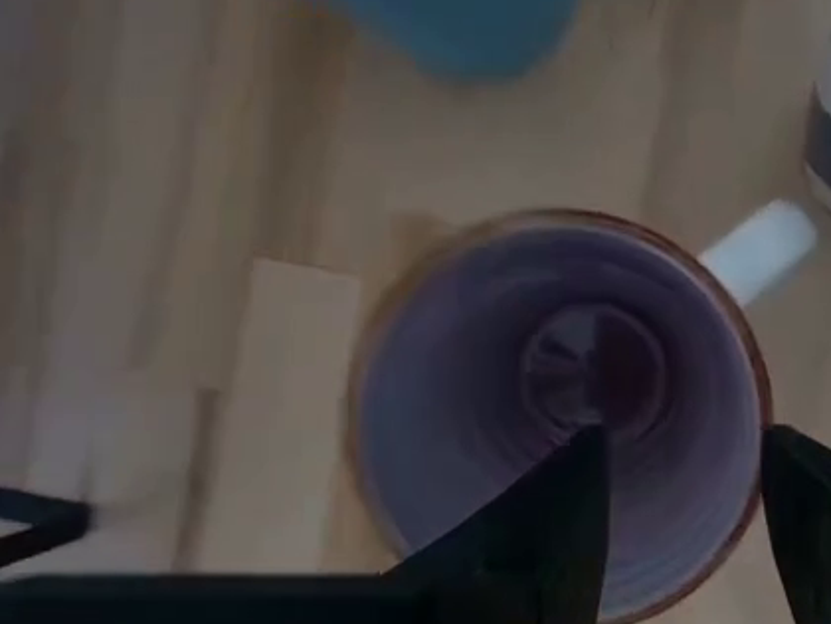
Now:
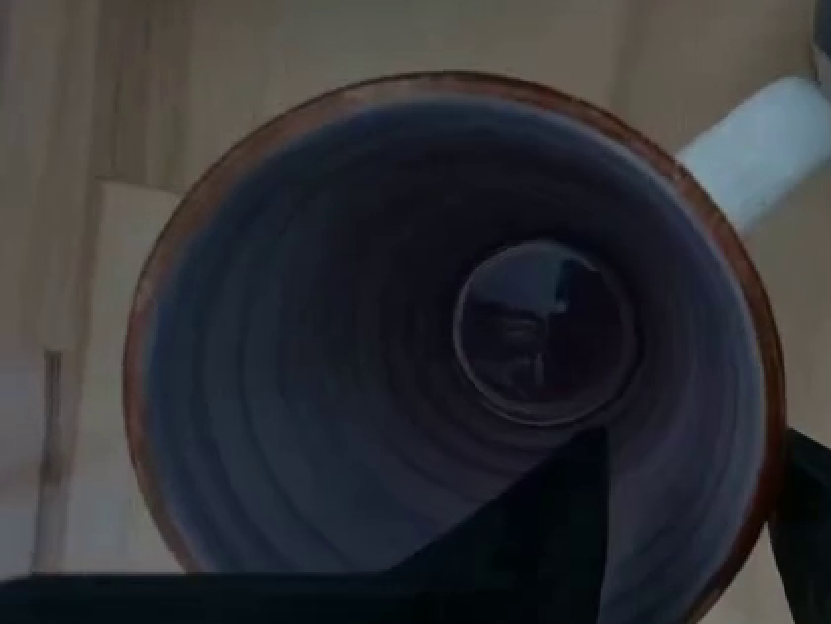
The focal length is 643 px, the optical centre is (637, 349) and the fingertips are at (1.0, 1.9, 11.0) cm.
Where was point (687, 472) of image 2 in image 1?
[705, 484]
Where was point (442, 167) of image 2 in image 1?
[542, 265]
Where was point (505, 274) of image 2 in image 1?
[564, 332]
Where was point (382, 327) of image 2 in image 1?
[484, 374]
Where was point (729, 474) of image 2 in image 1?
[734, 478]
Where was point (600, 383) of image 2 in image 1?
[641, 417]
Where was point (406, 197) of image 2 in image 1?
[514, 283]
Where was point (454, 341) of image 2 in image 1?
[521, 378]
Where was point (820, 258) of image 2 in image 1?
[814, 319]
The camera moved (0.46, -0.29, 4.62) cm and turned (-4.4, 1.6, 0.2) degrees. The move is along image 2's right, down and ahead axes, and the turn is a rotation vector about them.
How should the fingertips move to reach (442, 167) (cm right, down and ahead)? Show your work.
In image 1: (542, 265)
Lens distortion: small
With the camera's turn undone = (542, 265) rotated by (4.4, -1.6, -0.2) degrees = (522, 214)
Disparity in x = 522 - 442 = 80 px
Pixels from centre = 522 - 637 = -115 px
Depth = (focal length * move right - pixels from centre * move ahead) / disparity = (643 * 0.46 - (-115) * 4.62) / 80 = (295.78 - (-531.3)) / 80 = 827.08 / 80 = 10.3 cm
Right of the camera = (x - centre x) * depth / focal length = (442 - 637) * 10.3 / 643 = -3.1 cm
Down from the camera = (y - centre y) * depth / focal length = (167 - 349) * 10.3 / 643 = -2.9 cm
Offset = (right, down, depth) - fingertips = (-3.1, -2.9, 10.3) - (1.0, 1.9, 11.0) = (-4.1, -4.8, -0.7) cm
Between the fingers? no
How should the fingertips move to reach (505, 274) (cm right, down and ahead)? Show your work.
In image 1: (564, 332)
Lens distortion: small
With the camera's turn undone = (564, 332) rotated by (4.4, -1.6, -0.2) degrees = (545, 283)
Disparity in x = 545 - 505 = 40 px
Pixels from centre = 545 - 637 = -92 px
Depth = (focal length * move right - pixels from centre * move ahead) / disparity = (643 * 0.46 - (-92) * 4.62) / 40 = (295.78 - (-425.04)) / 40 = 720.82 / 40 = 18.0 cm
Right of the camera = (x - centre x) * depth / focal length = (505 - 637) * 18.0 / 643 = -3.7 cm
Down from the camera = (y - centre y) * depth / focal length = (274 - 349) * 18.0 / 643 = -2.1 cm
Offset = (right, down, depth) - fingertips = (-3.7, -2.1, 18.0) - (1.0, 1.9, 11.0) = (-4.7, -4.0, 7.0) cm
Between the fingers? no
